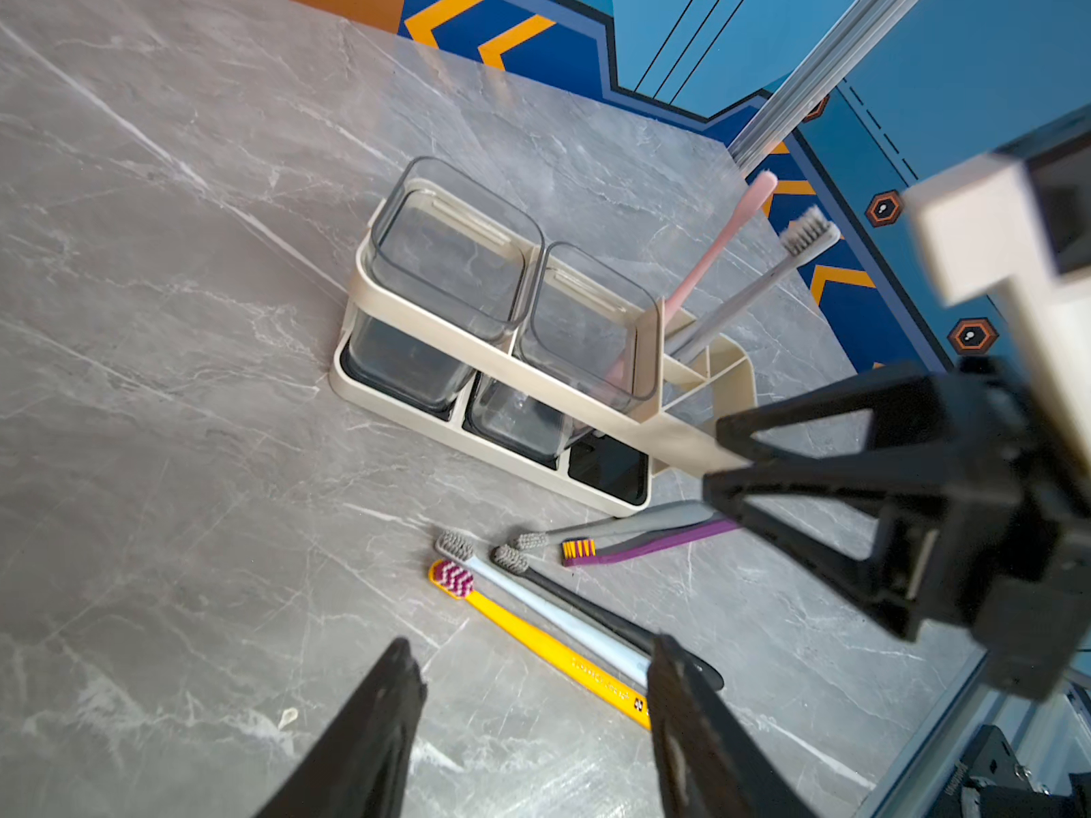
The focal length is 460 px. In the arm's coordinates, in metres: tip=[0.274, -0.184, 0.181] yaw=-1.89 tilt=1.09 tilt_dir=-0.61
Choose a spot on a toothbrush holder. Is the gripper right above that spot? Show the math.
Toothbrush holder: pixel (738, 376)
Spot straight below the gripper: (369, 682)
Offset right in the picture ≈ 0.167 m
Offset up in the picture ≈ 0.150 m
Picture right, in the arm's axes = (cos(yaw), sin(yaw)) = (cos(-1.89), sin(-1.89)) = (-0.314, -0.949)
Picture up, in the arm's axes = (-sin(yaw), cos(yaw)) = (0.949, -0.314)
Move = offset right × picture right + offset up × picture up = 0.167 × (-0.314, -0.949) + 0.150 × (0.949, -0.314) = (0.090, -0.206) m
Goal = tip + move = (0.274, -0.184) + (0.090, -0.206) = (0.364, -0.390) m
Length of the move = √(0.090² + (-0.206)²) = 0.225 m
Lined up (within 0.02 m)? 0.225 ≥ 0.02, so no
